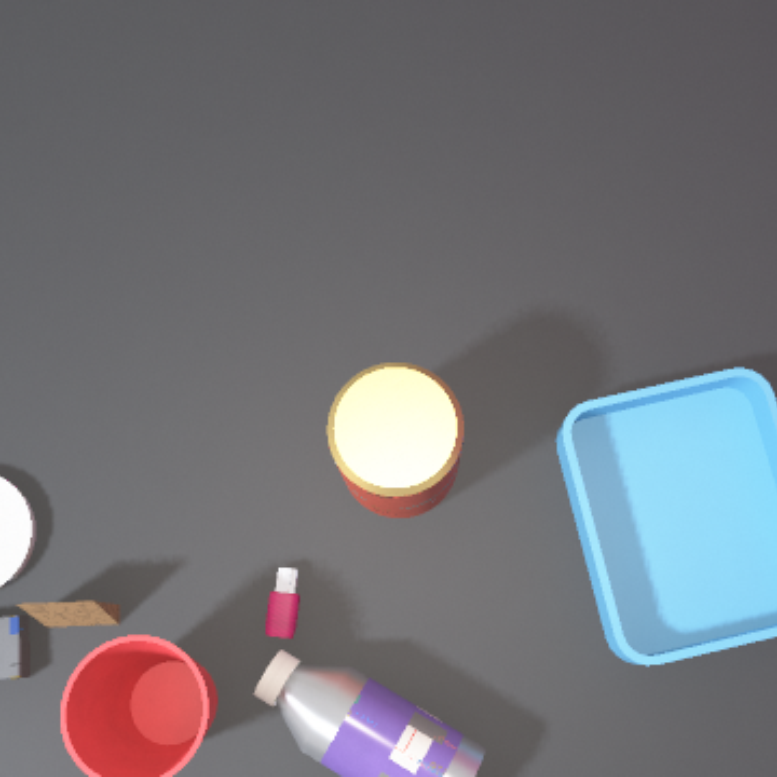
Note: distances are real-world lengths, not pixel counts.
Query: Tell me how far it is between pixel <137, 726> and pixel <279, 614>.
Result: 4.2 in.
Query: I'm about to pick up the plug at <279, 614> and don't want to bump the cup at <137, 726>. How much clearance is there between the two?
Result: 1.6 in.
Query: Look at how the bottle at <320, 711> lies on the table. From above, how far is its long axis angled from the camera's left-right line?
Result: 31°.
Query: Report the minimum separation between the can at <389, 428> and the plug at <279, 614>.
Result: 2.2 in.
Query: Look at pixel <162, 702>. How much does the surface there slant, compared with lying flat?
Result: 0°.
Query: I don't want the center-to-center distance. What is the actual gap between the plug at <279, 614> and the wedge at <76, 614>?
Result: 3.6 in.
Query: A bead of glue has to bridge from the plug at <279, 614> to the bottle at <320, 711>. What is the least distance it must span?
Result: 0.4 in.
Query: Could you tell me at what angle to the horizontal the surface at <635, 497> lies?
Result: 0°.
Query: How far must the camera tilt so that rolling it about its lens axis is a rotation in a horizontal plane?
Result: 13°.
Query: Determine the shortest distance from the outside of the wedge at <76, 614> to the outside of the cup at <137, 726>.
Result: 1.2 in.
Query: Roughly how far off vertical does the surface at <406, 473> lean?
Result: 89°.
